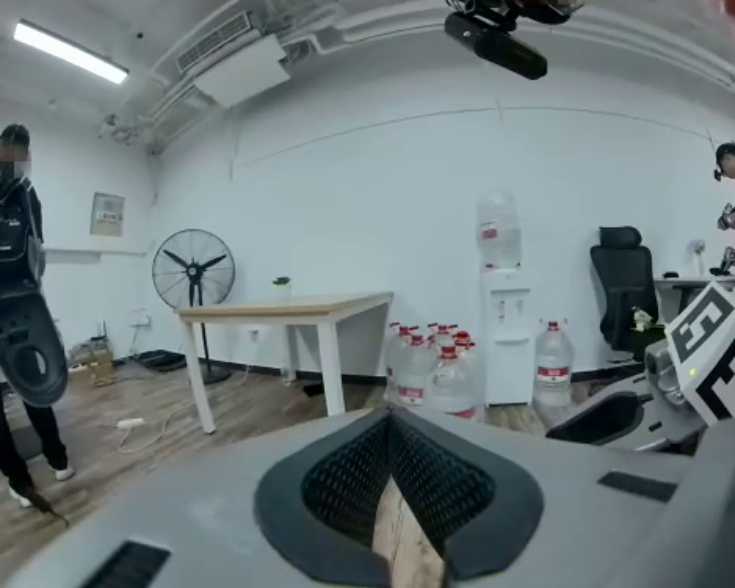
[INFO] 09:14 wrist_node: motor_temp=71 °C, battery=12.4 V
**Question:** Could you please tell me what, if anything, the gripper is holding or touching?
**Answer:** The gripper doesn't appear to be holding anything.

**Question:** Quick one: how much further out is the standing fan @ 191,272 than the spot @ 287,312? (in metres)
**Answer:** 1.02 m

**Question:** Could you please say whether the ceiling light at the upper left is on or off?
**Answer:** It is on.

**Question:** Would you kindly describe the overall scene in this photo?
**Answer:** This is a white-walled room with a wood-look floor, seen past a grey and black gripper in the foreground. A light wooden table stands near the middle, with a large fan to its left and a water dispenser and several big clear bottles to its right. People are partly visible at the left and right edges, and there is a black office chair on the right.

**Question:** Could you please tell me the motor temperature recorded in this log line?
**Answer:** 71 °C

